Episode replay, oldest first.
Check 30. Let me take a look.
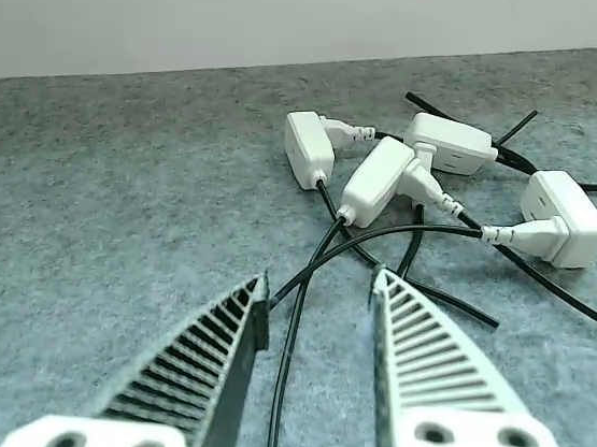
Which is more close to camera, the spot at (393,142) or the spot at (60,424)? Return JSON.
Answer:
{"estimate": "spot at (60,424)"}
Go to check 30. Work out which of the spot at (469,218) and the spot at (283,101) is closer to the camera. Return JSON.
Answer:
{"estimate": "spot at (469,218)"}
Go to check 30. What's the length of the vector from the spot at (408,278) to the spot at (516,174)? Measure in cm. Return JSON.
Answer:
{"estimate_cm": 12.5}
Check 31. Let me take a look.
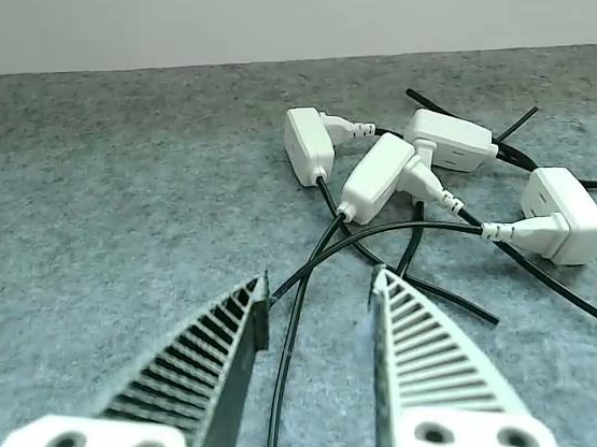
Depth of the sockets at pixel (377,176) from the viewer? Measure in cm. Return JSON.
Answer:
{"estimate_cm": 28.1}
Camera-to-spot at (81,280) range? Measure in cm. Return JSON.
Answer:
{"estimate_cm": 27.7}
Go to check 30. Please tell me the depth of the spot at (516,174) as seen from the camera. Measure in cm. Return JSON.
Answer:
{"estimate_cm": 32.8}
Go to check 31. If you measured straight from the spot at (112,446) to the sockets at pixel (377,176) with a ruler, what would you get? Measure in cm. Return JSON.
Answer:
{"estimate_cm": 22.9}
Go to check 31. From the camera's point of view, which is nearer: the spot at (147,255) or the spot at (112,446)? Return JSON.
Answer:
{"estimate": "spot at (112,446)"}
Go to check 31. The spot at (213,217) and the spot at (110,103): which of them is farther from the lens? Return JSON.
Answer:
{"estimate": "spot at (110,103)"}
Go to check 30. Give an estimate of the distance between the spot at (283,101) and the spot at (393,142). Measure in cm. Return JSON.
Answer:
{"estimate_cm": 15.9}
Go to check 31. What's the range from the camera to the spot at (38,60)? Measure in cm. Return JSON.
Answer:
{"estimate_cm": 45.4}
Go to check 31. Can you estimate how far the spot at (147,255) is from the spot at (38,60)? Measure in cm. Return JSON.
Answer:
{"estimate_cm": 28.4}
